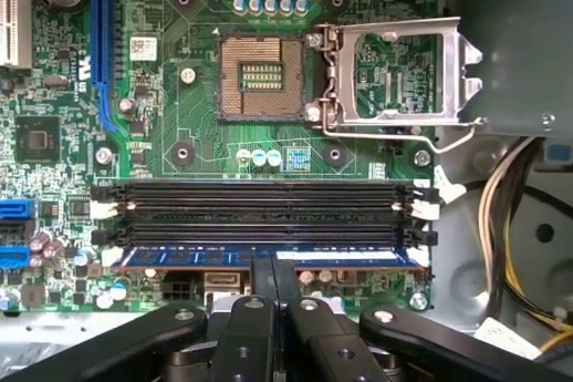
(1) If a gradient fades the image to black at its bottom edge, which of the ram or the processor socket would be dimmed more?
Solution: the ram
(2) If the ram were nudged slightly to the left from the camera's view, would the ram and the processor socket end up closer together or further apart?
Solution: closer together
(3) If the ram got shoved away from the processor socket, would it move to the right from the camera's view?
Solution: yes
